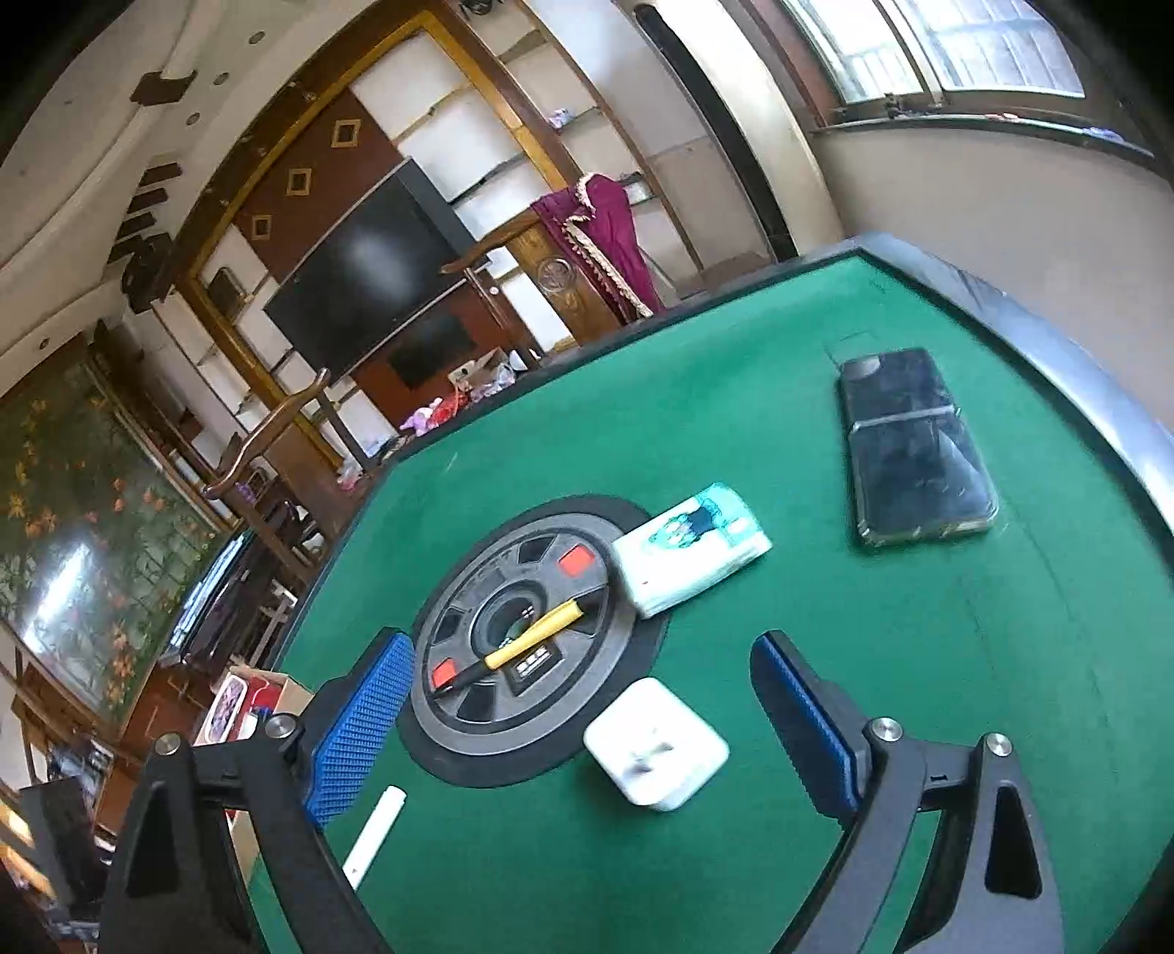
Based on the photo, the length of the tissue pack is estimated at 8.3cm.
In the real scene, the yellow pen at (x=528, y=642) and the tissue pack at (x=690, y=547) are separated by 11.8cm, point to point.
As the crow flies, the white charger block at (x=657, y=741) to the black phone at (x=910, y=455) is 20.7cm.
